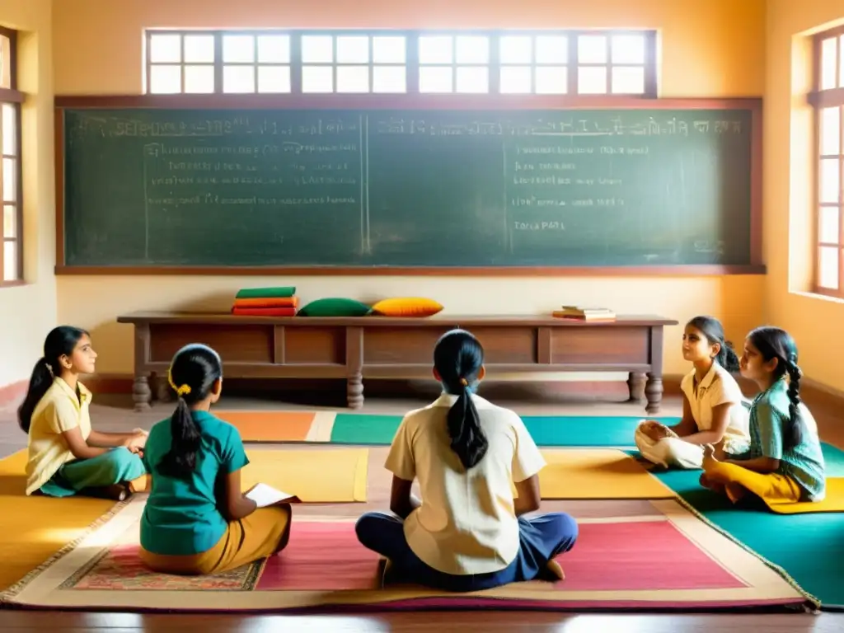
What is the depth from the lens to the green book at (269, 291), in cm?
682.0
